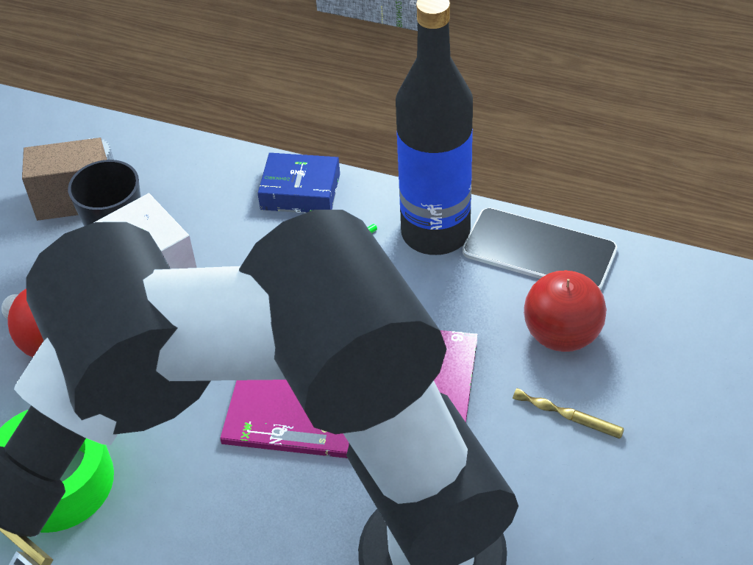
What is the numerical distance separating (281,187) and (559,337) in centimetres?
36.6

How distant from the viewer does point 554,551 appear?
3.666ft

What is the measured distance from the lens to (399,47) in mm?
2805

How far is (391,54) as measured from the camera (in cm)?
278.9

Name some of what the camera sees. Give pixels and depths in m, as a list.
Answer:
- bottle (434, 140): 1.227 m
- phone (537, 246): 1.344 m

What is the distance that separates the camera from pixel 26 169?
1370 mm

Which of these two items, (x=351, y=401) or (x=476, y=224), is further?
(x=476, y=224)

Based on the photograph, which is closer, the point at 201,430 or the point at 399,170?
the point at 201,430

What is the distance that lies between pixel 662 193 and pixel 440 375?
4.465 ft

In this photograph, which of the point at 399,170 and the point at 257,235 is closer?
the point at 399,170

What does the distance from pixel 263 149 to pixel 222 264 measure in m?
0.181

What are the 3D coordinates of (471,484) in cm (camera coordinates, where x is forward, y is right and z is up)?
(94.3, 7.1, -15.1)

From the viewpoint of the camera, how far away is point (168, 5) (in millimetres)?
2942

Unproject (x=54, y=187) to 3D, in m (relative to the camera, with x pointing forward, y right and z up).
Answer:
(1.378, -0.353, 0.104)

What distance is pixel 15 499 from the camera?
81.4cm

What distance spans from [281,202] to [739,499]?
0.577 m

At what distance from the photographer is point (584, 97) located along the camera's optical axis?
8.759 ft

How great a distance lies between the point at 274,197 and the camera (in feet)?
4.558
